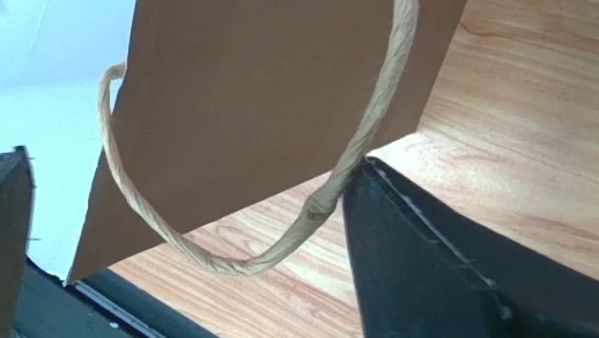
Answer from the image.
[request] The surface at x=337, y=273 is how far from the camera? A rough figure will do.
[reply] about 48 centimeters
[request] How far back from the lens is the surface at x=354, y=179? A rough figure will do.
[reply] about 14 centimeters
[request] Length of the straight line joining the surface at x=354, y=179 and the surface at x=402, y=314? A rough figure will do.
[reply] about 4 centimeters
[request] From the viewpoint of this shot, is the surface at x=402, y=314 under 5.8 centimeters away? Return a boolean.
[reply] false
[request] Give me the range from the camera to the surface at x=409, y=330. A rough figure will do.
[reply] about 11 centimeters
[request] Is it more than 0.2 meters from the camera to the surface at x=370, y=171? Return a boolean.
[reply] false
